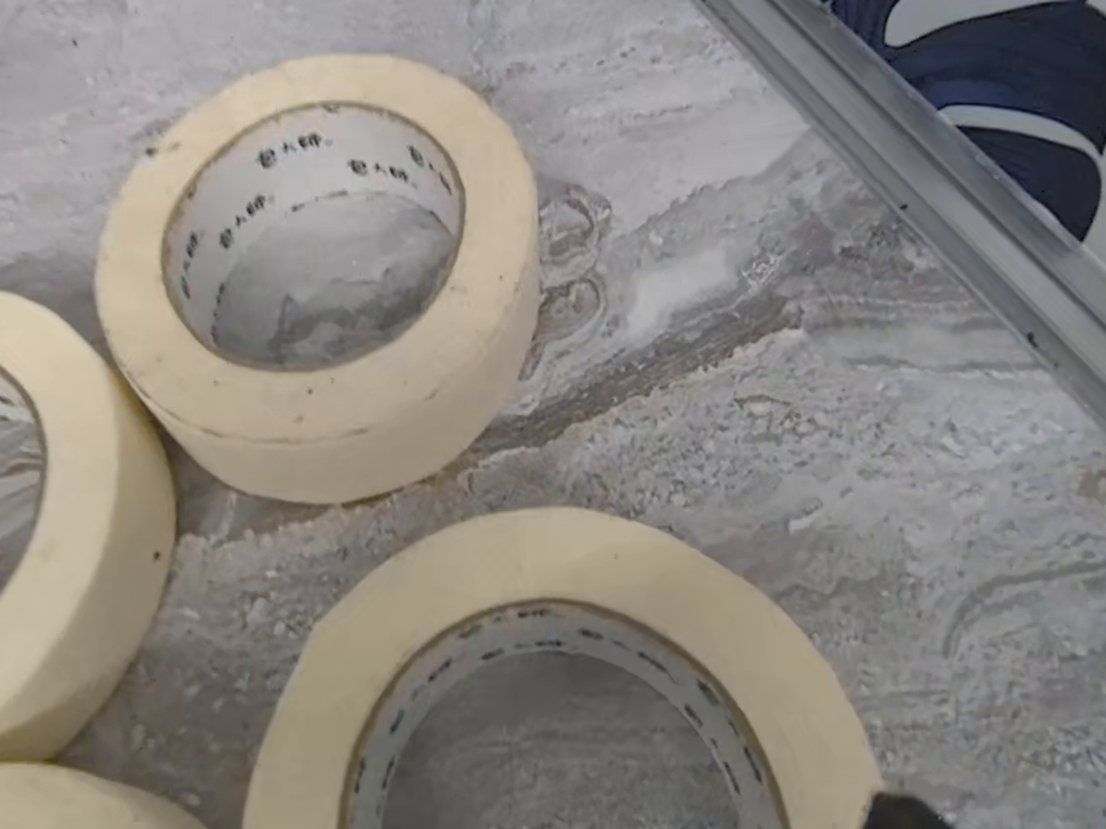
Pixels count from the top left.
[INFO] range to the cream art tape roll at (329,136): 0.267 metres
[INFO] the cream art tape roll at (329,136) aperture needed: 0.114 metres
